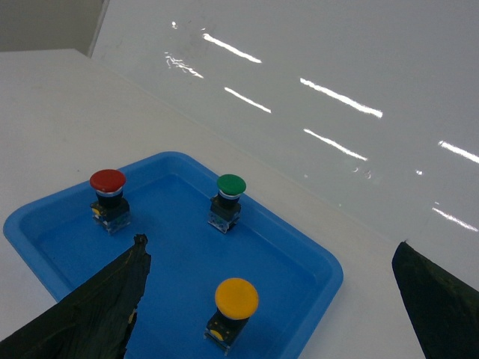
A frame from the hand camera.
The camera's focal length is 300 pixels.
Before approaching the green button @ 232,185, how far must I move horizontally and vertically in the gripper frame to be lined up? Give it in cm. 2.8 left and 12.1 down
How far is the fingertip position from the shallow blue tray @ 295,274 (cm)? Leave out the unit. 30.6
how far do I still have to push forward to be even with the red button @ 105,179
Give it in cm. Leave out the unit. 21.6
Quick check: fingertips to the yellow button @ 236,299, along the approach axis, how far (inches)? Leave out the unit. 3.8
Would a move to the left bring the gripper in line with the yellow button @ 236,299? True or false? True.
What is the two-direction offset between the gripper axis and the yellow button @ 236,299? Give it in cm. 1.7 left and 14.3 down
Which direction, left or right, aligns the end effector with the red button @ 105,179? left
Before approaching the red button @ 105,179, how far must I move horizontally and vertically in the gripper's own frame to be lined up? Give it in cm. 16.9 left and 9.4 down
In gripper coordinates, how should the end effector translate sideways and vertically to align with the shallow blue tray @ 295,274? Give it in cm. 5.4 right and 22.5 down
